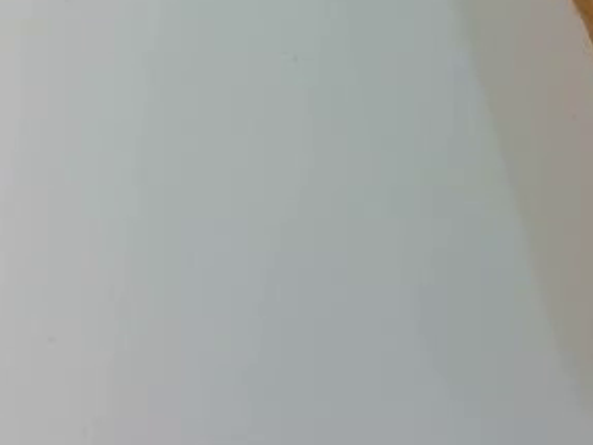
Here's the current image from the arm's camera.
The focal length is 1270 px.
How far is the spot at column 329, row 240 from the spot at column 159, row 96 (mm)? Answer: Somewhere around 101mm.
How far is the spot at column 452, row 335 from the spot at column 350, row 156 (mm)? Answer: Somewhere around 90mm.
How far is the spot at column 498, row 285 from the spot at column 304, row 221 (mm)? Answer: Somewhere around 78mm.
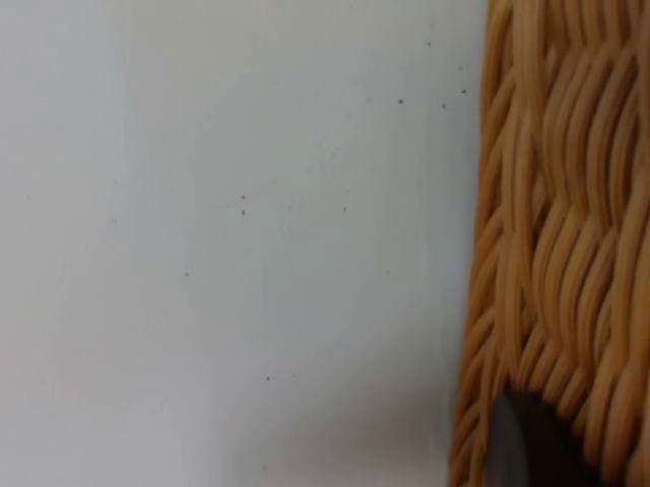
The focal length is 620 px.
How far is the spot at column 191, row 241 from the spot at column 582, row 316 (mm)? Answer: Somewhere around 78mm.
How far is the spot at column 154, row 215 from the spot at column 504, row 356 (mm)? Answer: Somewhere around 78mm.
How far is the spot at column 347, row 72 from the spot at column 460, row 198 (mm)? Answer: Somewhere around 42mm.
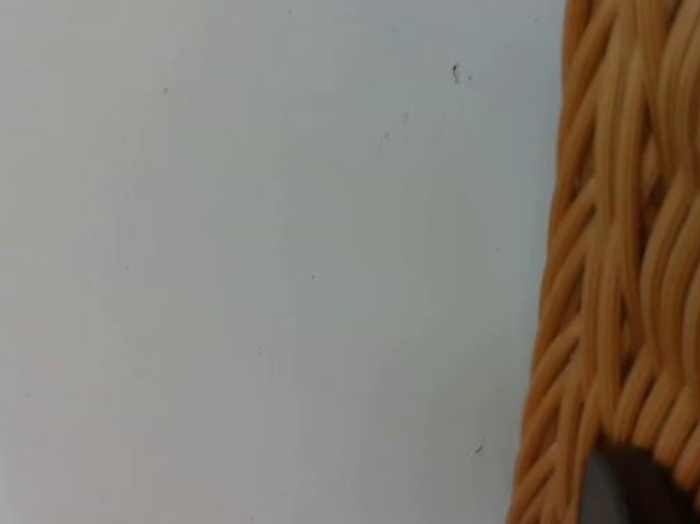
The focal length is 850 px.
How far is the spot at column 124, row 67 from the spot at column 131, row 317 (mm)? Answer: Somewhere around 61mm.
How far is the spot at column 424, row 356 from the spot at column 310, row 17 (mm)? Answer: Somewhere around 105mm.
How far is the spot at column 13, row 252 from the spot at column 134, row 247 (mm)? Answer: Somewhere around 28mm.
